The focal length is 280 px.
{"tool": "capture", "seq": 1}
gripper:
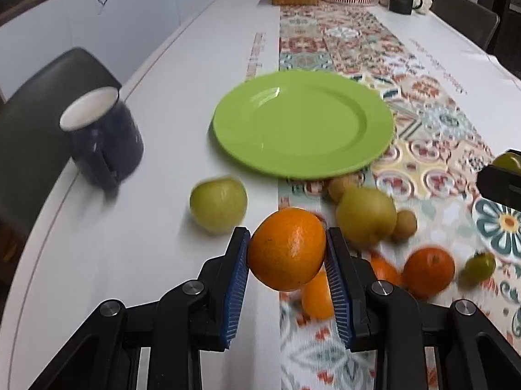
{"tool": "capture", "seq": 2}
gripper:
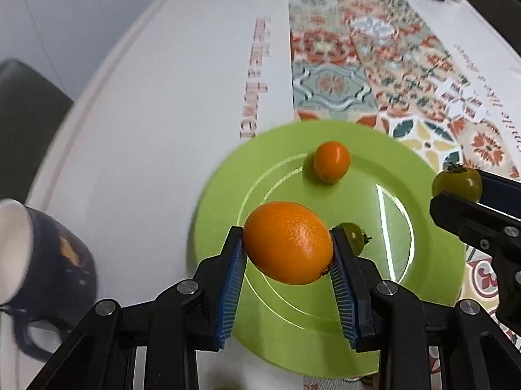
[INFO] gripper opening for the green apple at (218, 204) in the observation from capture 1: 4.8 centimeters
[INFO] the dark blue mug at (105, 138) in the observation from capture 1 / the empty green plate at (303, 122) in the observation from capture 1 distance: 23.1 centimeters
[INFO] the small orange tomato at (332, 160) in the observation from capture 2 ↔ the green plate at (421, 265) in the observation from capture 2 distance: 11.4 centimeters
